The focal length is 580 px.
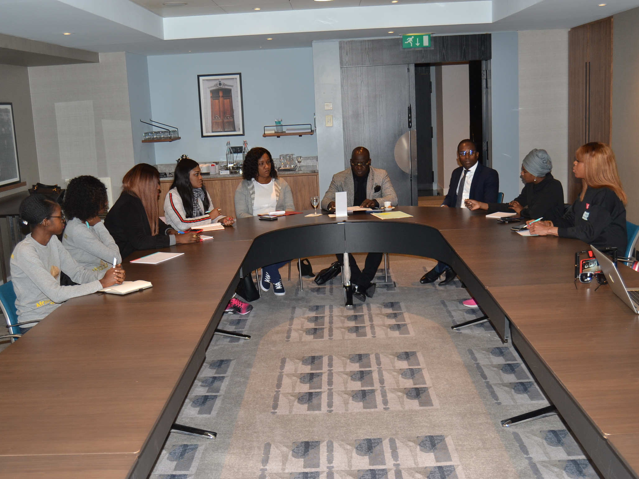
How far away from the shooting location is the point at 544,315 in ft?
7.83

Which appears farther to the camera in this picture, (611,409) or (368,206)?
(368,206)

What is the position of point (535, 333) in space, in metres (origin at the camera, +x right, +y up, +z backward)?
(0.82, -0.35, -2.21)

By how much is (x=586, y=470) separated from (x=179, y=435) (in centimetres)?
197

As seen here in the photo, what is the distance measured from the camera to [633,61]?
584 centimetres

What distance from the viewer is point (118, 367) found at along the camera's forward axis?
2.06m

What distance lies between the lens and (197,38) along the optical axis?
251 inches

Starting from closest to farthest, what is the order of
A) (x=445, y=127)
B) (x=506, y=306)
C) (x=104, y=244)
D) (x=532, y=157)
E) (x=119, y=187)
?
(x=506, y=306) → (x=104, y=244) → (x=532, y=157) → (x=119, y=187) → (x=445, y=127)

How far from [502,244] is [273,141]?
4818 millimetres

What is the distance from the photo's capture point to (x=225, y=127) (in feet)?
25.8

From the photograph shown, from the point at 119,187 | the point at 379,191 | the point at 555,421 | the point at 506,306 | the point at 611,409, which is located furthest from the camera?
the point at 119,187

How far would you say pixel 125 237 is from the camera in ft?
13.3

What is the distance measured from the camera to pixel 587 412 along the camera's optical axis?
1.64 m

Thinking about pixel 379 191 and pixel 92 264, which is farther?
pixel 379 191

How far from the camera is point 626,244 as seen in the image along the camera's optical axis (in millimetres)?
3526

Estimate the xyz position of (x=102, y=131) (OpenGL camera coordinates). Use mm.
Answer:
(-2667, 1333, -7038)

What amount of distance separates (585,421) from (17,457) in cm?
159

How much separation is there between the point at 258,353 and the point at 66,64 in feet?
15.8

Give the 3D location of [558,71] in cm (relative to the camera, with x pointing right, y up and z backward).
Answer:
(298, 210, -728)

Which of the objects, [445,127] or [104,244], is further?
[445,127]

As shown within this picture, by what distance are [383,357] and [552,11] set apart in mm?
4045

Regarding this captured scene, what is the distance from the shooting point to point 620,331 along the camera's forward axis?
220 centimetres

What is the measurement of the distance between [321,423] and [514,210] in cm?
270
